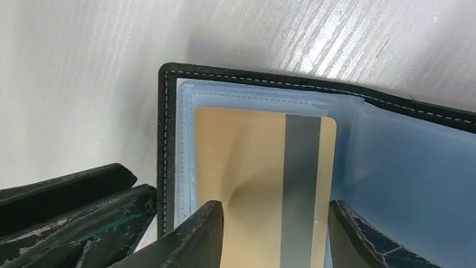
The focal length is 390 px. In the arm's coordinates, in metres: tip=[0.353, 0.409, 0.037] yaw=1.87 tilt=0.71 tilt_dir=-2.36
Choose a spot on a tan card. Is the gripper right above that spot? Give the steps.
Tan card: at (245, 180)
Going straight down, the gripper lands at: (279, 202)
Gap right in the picture ~ -0.013 m
Gap up in the picture ~ 0.008 m
Picture right, in the arm's axes = (cos(yaw), sin(yaw)) = (cos(1.87), sin(1.87)) = (-0.295, 0.956)
Picture up, in the arm's axes = (-sin(yaw), cos(yaw)) = (-0.956, -0.295)
Move = gap right * picture right + gap up * picture up = -0.013 * (-0.295, 0.956) + 0.008 * (-0.956, -0.295) = (-0.004, -0.015) m
Goal = tip + move = (0.353, 0.409) + (-0.004, -0.015) = (0.349, 0.394) m
Length of the move = sqrt((-0.004)**2 + (-0.015)**2) = 0.016 m
Lined up (within 0.02 m)? 0.016 < 0.02, so yes
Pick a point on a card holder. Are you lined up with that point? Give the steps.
Card holder: at (431, 185)
Going straight down, the gripper lands at: (279, 202)
Gap right in the picture ~ 0.055 m
Gap up in the picture ~ 0.015 m
Picture right, in the arm's axes = (cos(yaw), sin(yaw)) = (cos(1.87), sin(1.87)) = (-0.295, 0.956)
Picture up, in the arm's axes = (-sin(yaw), cos(yaw)) = (-0.956, -0.295)
Move = gap right * picture right + gap up * picture up = 0.055 * (-0.295, 0.956) + 0.015 * (-0.956, -0.295) = (-0.031, 0.048) m
Goal = tip + move = (0.353, 0.409) + (-0.031, 0.048) = (0.322, 0.457) m
Length of the move = sqrt((-0.031)**2 + 0.048**2) = 0.057 m
Lined up (within 0.02 m)? 0.057 >= 0.02, so no
